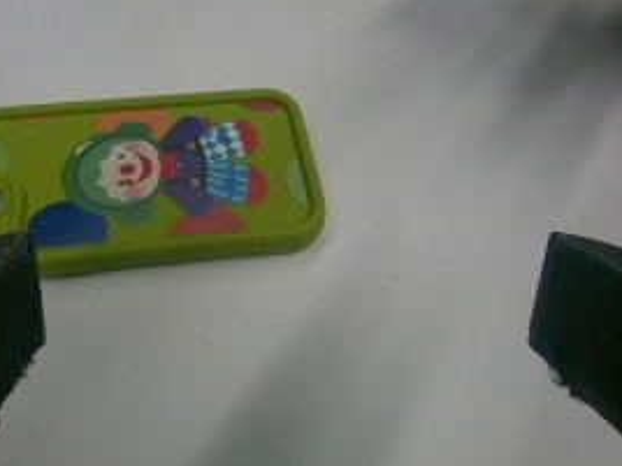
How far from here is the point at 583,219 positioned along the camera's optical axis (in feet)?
0.713

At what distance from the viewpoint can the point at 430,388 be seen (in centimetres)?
17.1

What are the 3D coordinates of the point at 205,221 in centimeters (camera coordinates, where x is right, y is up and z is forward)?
(-3.8, 0.4, 17.7)

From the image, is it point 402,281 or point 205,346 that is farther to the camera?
point 402,281

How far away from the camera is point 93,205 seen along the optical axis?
0.174m

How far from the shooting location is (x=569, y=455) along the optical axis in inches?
6.61

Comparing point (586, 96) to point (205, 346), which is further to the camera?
point (586, 96)

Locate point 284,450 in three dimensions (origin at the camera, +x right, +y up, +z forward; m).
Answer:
(-0.008, -0.065, 0.153)

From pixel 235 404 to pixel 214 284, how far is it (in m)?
0.042

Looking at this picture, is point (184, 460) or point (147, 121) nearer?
point (184, 460)

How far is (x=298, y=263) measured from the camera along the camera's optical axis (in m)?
0.187

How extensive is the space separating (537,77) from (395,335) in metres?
0.160

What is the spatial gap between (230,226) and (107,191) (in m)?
0.048

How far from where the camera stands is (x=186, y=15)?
0.824 ft

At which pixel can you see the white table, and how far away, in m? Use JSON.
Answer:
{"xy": [446, 112], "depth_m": 0.238}

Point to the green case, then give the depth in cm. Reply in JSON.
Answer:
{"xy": [119, 179], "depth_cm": 18.1}

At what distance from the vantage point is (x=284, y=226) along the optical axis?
18.0 cm

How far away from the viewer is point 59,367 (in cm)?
15.3

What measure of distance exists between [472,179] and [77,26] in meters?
0.202
